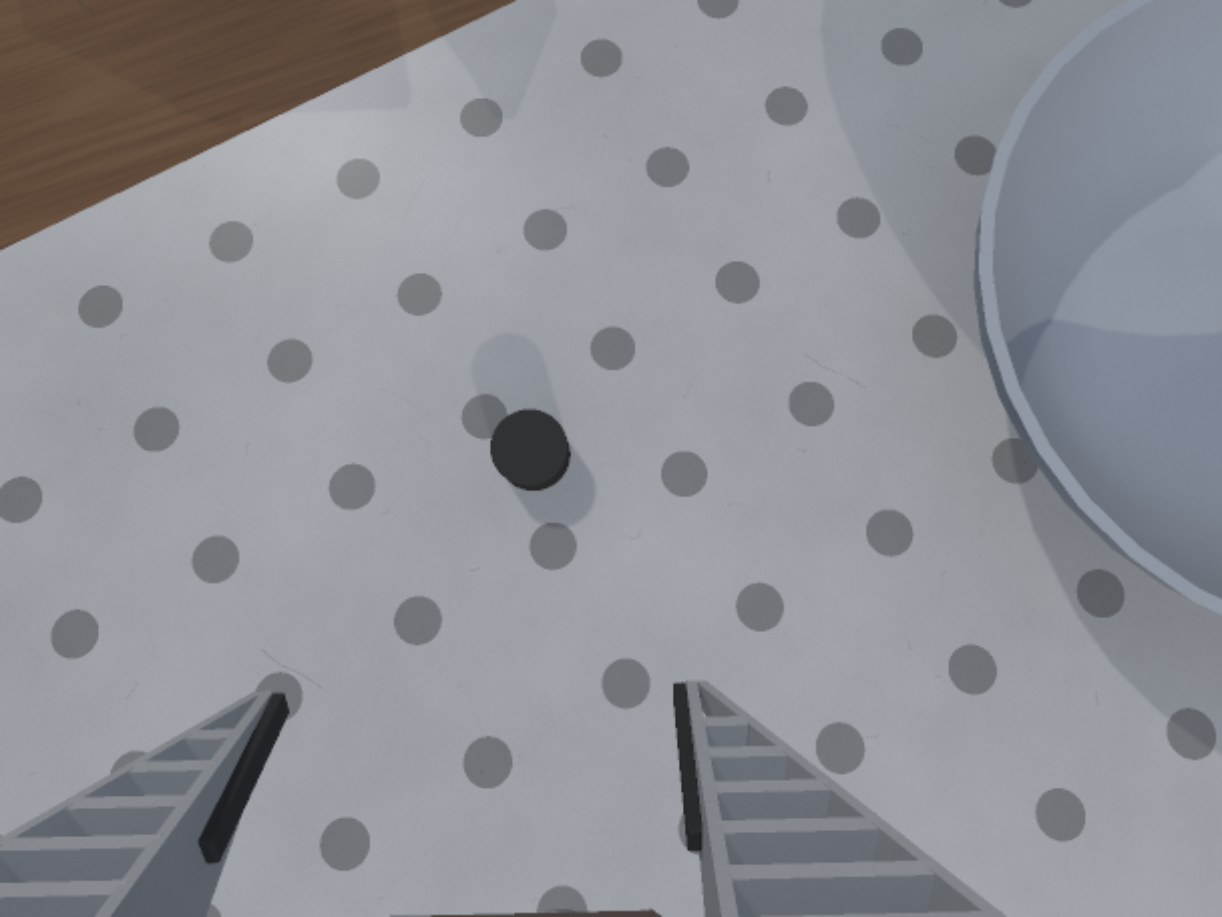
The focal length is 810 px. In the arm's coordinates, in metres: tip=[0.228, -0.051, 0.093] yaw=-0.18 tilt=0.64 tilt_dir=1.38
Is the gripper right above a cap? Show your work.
Cap: pixel (531, 449)
Going straight down, the gripper lands at: (531, 655)
Error right in the picture ≈ 0.002 m
Error up in the picture ≈ 0.051 m
Picture right, in the arm's axes = (cos(yaw), sin(yaw)) = (cos(-0.18), sin(-0.18)) = (0.984, -0.179)
Picture up, in the arm's axes = (-sin(yaw), cos(yaw)) = (0.179, 0.984)
Move = error right × picture right + error up × picture up = 0.002 × (0.984, -0.179) + 0.051 × (0.179, 0.984) = (0.011, 0.050) m
Goal = tip + move = (0.228, -0.051) + (0.011, 0.050) = (0.239, -0.001) m
Distance to move = √(0.011² + 0.050²) = 0.051 m
Lined up (within 0.02 m)? 0.051 ≥ 0.02, so no
